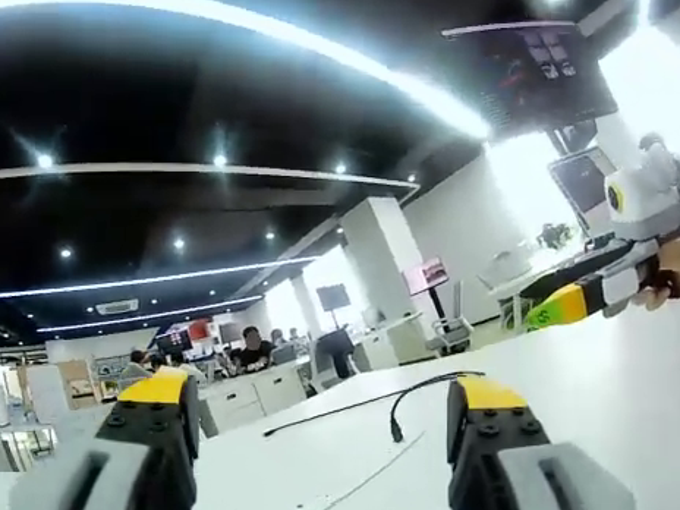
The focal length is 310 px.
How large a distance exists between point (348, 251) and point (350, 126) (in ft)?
11.001

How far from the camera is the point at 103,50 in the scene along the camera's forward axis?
4.044ft

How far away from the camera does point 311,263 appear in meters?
6.387

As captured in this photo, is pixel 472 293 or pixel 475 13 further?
pixel 472 293

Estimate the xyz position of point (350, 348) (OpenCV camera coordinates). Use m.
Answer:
(0.097, 0.763, 2.471)

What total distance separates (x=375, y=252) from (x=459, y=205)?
5.995 ft

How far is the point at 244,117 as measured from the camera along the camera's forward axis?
2.492 m

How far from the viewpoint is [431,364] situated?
2.915 ft

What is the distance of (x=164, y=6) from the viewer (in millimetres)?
954

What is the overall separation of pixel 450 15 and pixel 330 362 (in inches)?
125.22

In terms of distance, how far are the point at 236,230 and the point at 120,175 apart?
2.213m

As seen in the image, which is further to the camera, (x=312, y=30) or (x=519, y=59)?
(x=312, y=30)

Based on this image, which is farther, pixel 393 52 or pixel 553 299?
pixel 393 52

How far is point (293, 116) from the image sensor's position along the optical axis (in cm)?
274.0

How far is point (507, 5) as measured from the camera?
1.900 metres

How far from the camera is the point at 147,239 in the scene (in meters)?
3.670

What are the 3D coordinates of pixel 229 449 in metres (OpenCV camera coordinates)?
(-0.255, 0.477, 0.610)
